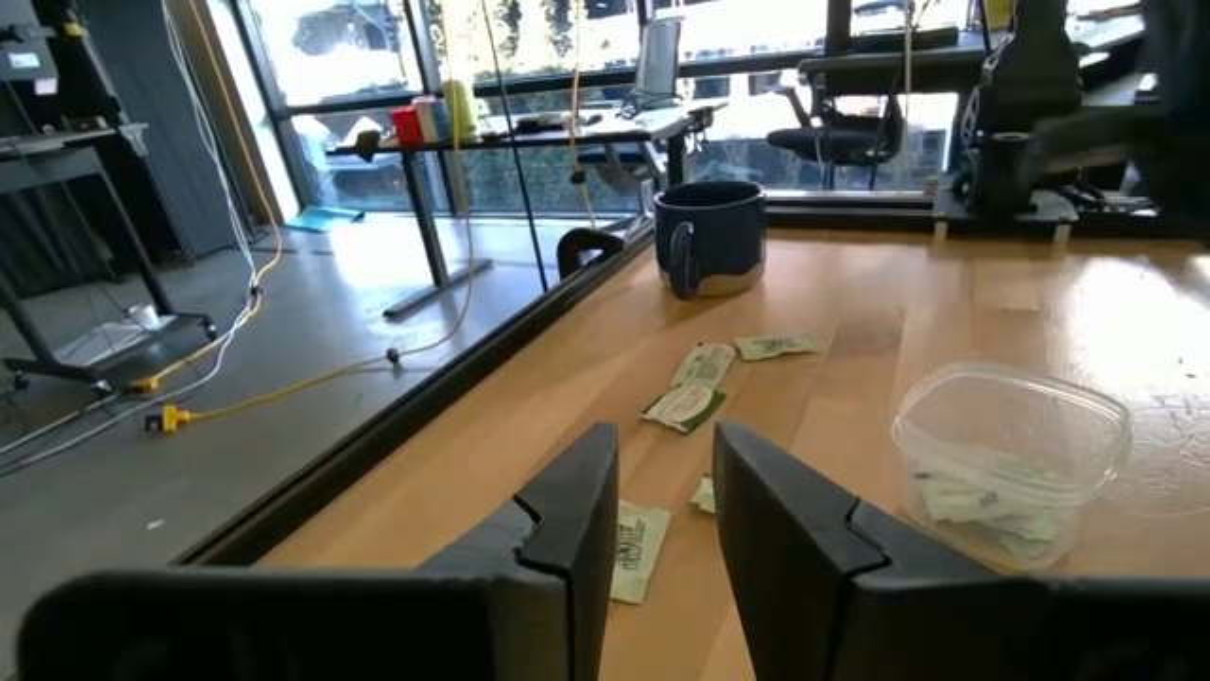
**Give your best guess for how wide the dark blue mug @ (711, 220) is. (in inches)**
Roughly 4.0 in.

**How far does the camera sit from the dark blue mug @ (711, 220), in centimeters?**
About 53.6 cm.

